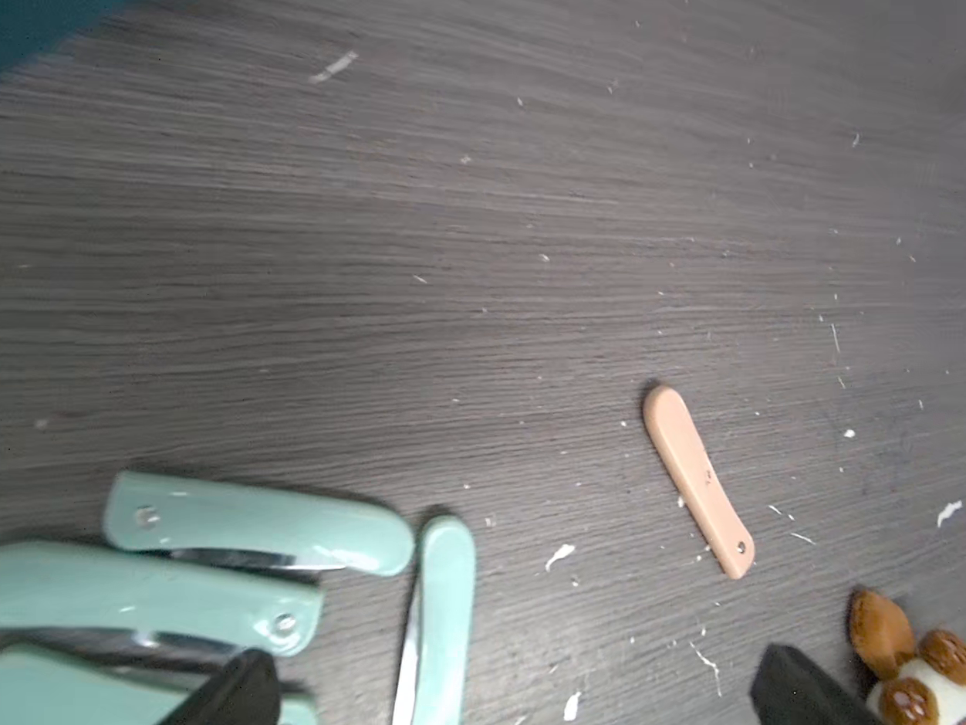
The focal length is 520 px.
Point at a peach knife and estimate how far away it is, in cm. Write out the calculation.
Location: (700, 482)
Opposite edges: (648, 384), (743, 574)
Apparent size = √((743 - 648)² + (574 - 384)²) = 212 px
True size ≈ 10.3 cm
Depth = focal length · true size / apparent size = 520 · 10.3 / 212 = 25.3 cm
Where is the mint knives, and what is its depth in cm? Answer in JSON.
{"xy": [250, 530], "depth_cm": 17.4}
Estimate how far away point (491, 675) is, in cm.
21.2
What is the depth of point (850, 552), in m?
0.312
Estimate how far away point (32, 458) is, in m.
0.158
